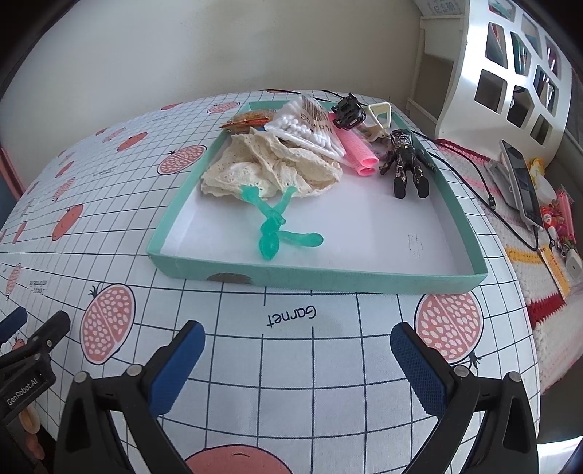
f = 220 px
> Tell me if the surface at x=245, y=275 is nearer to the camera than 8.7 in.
yep
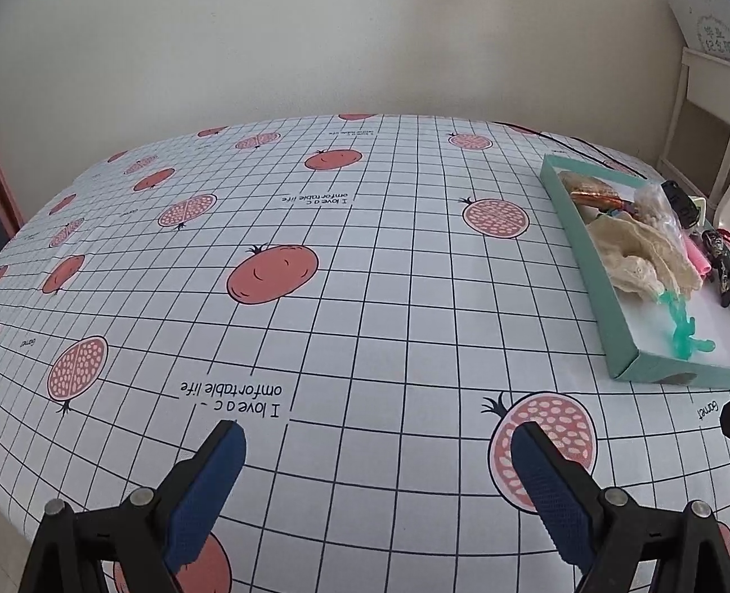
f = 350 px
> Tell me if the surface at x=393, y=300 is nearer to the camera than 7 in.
nope
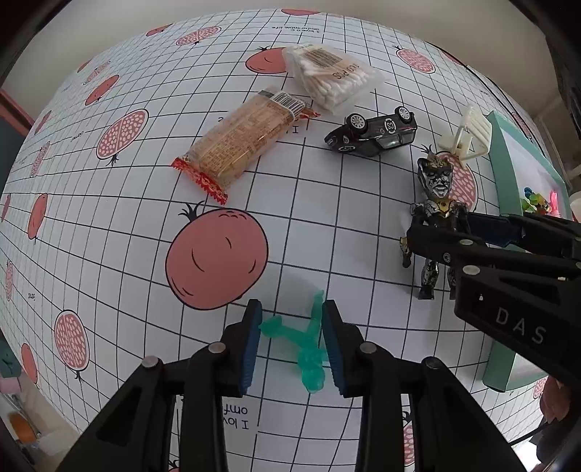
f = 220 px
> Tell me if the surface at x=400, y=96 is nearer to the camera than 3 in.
nope
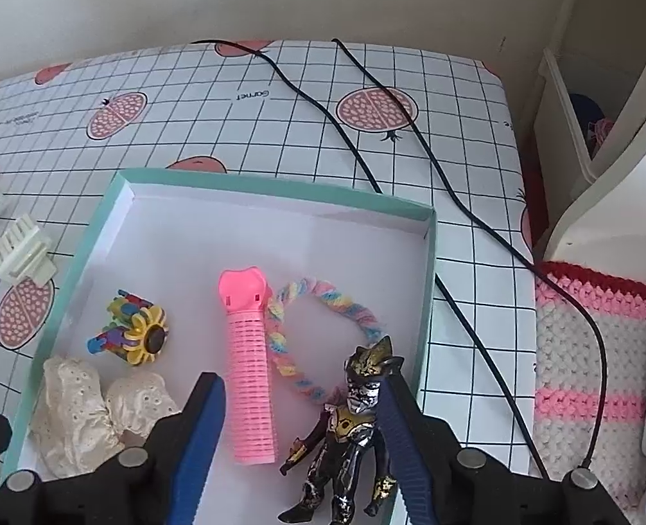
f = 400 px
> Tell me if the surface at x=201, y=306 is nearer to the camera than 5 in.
nope
